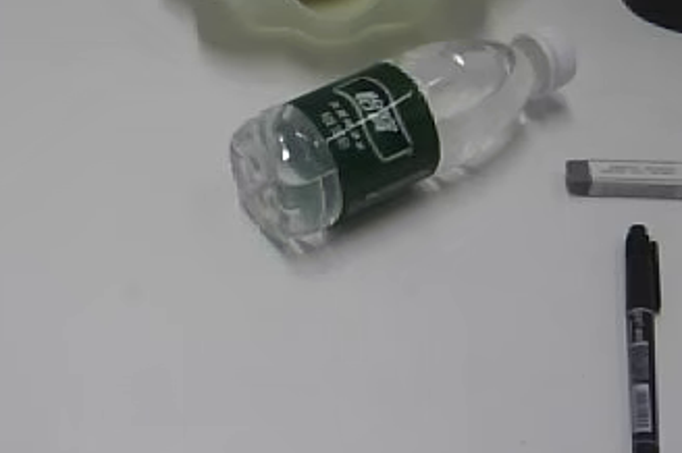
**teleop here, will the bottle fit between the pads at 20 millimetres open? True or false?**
false

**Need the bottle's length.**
182 millimetres

